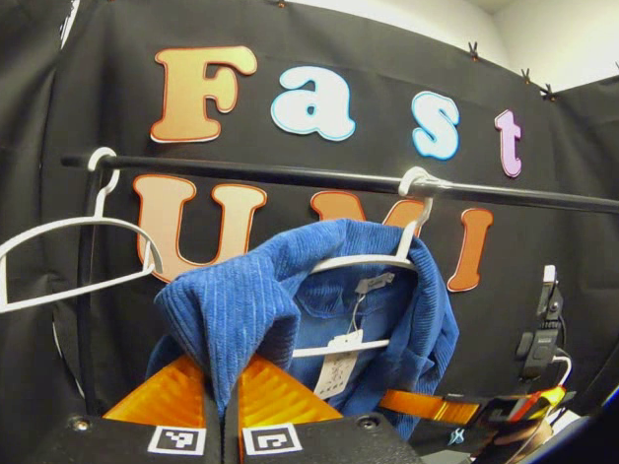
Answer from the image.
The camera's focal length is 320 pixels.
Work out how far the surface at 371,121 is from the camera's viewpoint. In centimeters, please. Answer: 81.1 cm.
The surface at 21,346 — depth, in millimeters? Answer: Depth: 477 mm.
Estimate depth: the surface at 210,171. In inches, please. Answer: Approximately 11.3 in.
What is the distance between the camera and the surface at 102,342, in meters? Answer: Roughly 0.727 m.
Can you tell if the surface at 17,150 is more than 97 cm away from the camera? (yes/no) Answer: no
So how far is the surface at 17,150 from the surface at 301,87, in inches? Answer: ~29.4 in
